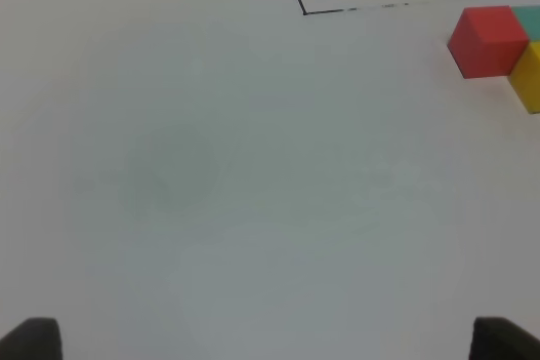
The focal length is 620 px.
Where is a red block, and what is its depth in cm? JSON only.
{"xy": [489, 42], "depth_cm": 45.4}
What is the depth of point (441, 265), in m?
0.384
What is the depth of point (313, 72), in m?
0.472
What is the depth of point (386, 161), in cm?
42.8
